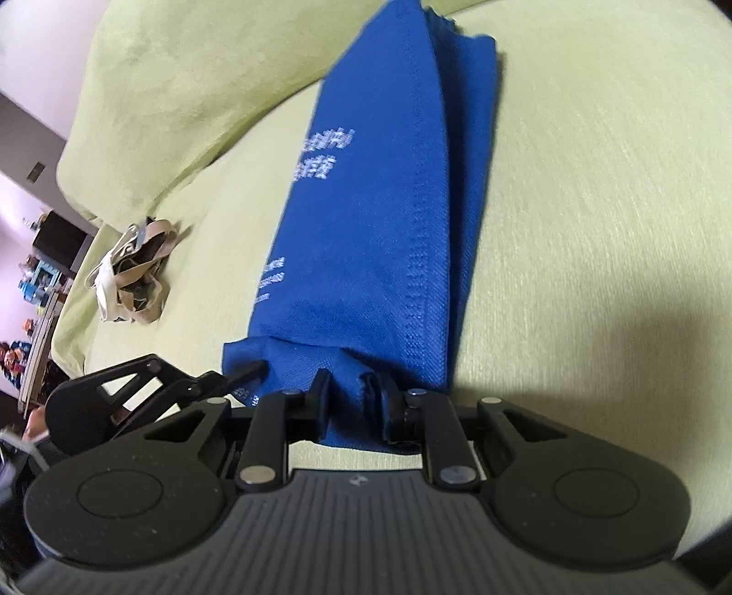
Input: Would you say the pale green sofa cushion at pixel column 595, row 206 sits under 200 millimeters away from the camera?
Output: yes
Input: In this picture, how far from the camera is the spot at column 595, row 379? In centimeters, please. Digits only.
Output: 10.0
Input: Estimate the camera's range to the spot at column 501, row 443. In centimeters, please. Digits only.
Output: 6.8
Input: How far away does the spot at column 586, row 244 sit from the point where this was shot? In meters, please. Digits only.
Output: 0.123
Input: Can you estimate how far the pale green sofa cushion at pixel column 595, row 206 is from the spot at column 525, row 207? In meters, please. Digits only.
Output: 0.037
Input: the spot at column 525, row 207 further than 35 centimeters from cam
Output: no
